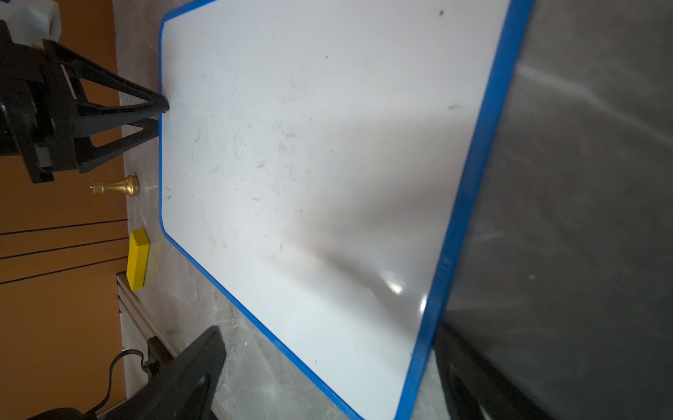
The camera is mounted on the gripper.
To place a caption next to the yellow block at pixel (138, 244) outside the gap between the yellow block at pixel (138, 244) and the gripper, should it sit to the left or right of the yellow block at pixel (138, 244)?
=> left
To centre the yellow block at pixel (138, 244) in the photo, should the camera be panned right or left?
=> left
